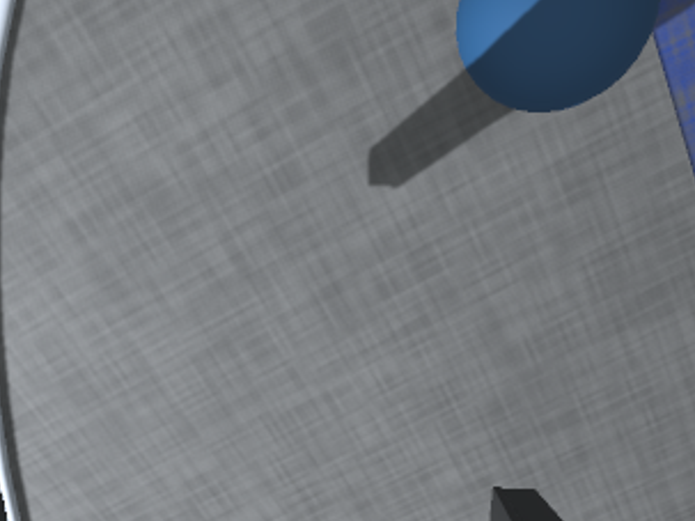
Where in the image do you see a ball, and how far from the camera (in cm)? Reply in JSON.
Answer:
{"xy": [558, 8], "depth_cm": 11.3}

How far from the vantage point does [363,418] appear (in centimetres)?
17.5

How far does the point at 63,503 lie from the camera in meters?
0.171

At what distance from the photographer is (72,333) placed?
6.20 inches

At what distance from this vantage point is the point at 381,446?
7.02 inches

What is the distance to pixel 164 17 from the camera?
0.140 m

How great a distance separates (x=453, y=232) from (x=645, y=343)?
70 mm

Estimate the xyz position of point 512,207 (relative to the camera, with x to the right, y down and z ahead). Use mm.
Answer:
(45, -14, 163)

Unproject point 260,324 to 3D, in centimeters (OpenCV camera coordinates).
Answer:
(-2.6, 1.9, 16.3)

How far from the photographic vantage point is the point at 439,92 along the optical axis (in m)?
0.153

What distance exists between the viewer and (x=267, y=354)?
0.166 m

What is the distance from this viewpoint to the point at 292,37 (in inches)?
5.70
